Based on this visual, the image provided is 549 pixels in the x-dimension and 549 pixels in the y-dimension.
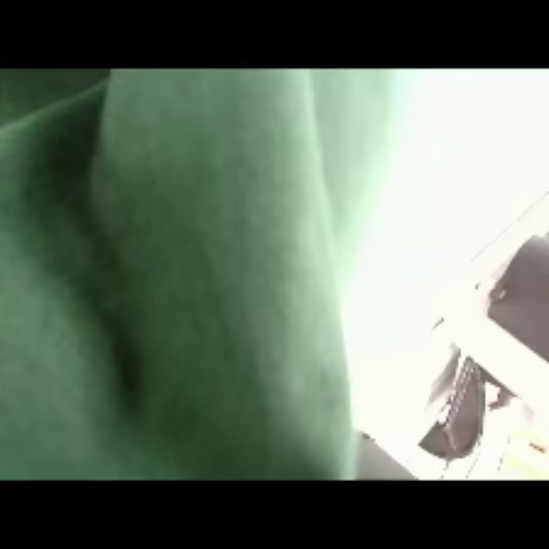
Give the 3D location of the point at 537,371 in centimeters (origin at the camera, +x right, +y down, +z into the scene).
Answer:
(20.7, 6.4, 43.3)

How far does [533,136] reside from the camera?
0.442m

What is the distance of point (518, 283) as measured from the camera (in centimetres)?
49.4

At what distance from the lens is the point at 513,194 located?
0.463 m

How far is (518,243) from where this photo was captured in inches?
19.58

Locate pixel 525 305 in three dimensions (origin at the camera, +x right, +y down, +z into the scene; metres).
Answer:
(0.223, 0.017, 0.486)

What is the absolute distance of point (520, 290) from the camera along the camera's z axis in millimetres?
491

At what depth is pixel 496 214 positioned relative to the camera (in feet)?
1.478

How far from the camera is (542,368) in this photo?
17.08 inches

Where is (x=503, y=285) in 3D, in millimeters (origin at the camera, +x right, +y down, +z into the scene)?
(211, 1, 500)

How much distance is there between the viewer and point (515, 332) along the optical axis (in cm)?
48.2

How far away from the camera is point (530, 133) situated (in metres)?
0.437
